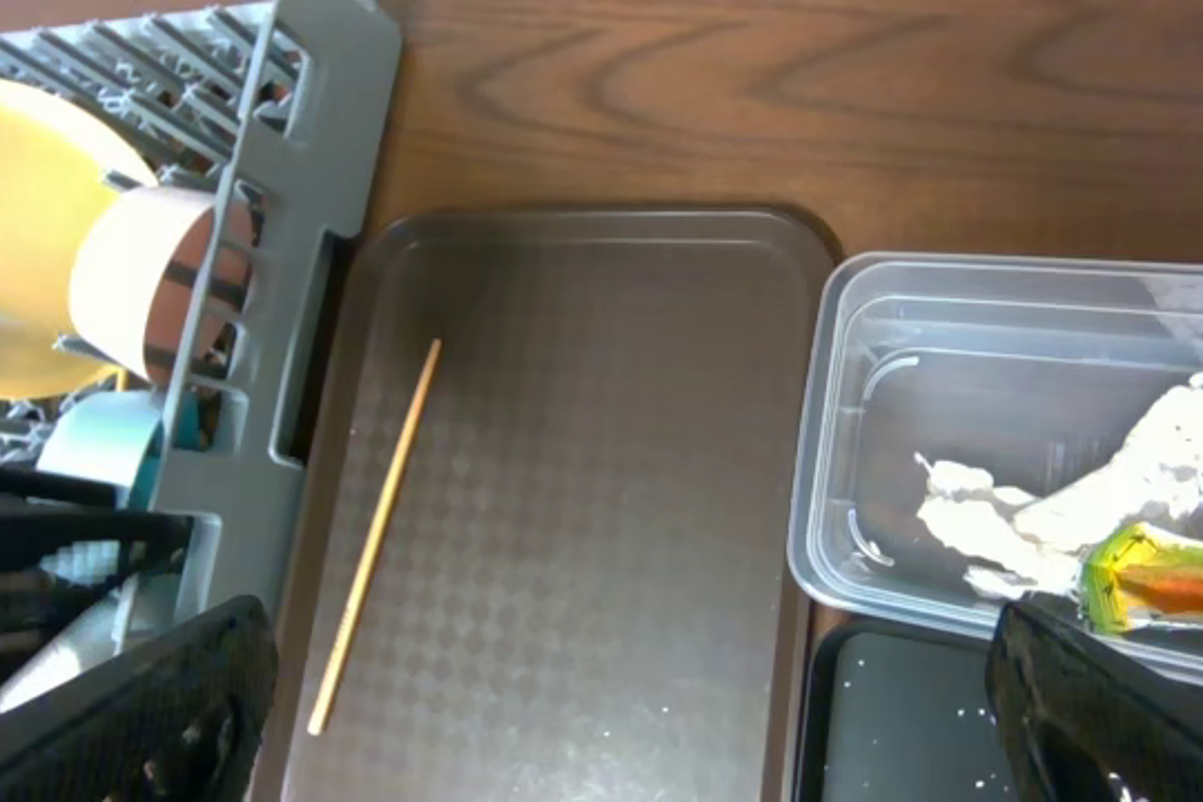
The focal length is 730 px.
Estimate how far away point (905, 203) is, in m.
0.373
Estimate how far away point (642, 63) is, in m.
0.438
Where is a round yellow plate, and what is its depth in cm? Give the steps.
Position in the image: (16, 152)
Edges: (35, 90), (35, 395)
Span in the image = 395 − 90 = 305 px
Physical span ≈ 17.7 cm
Distance from the camera = focal length × physical span / span in the image = 730 × 17.7 / 305 = 42.4 cm
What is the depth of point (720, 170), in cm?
40.9
